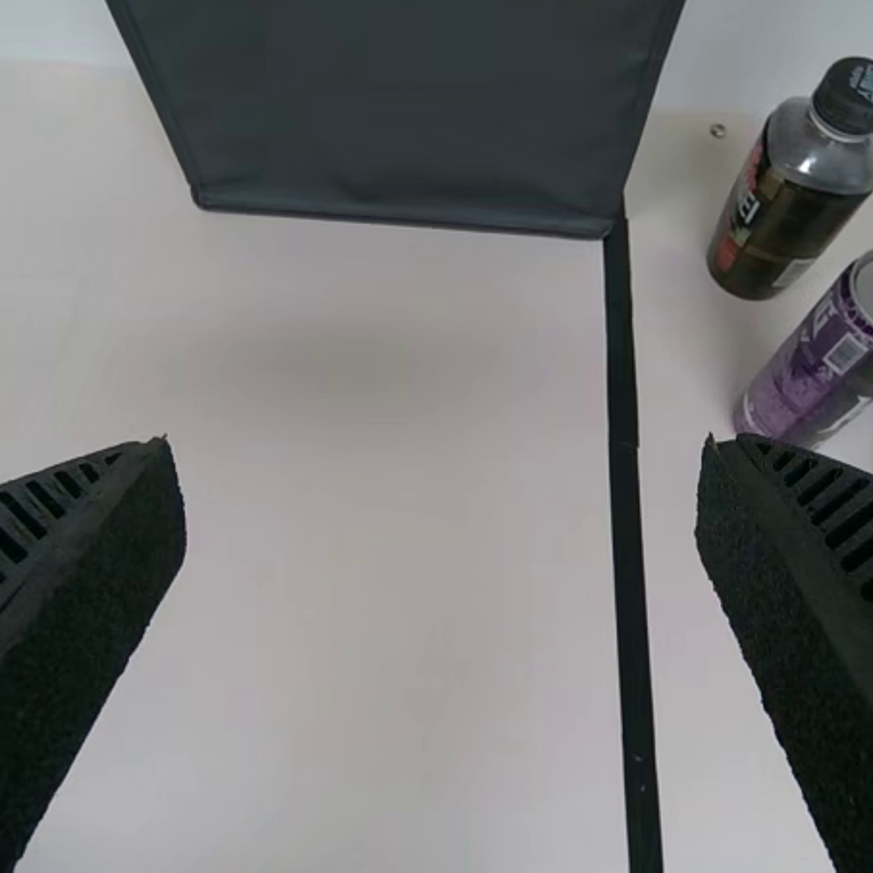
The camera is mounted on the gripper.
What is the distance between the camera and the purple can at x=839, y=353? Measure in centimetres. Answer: 37.0 centimetres, roughly.
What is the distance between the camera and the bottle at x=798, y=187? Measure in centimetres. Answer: 43.0 centimetres, roughly.
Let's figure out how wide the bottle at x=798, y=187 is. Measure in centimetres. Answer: Around 7.0 centimetres across.
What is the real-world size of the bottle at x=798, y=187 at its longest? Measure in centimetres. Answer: I'd say 16.7 centimetres.
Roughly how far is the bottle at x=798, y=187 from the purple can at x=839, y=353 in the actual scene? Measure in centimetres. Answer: My estimate is 11.6 centimetres.
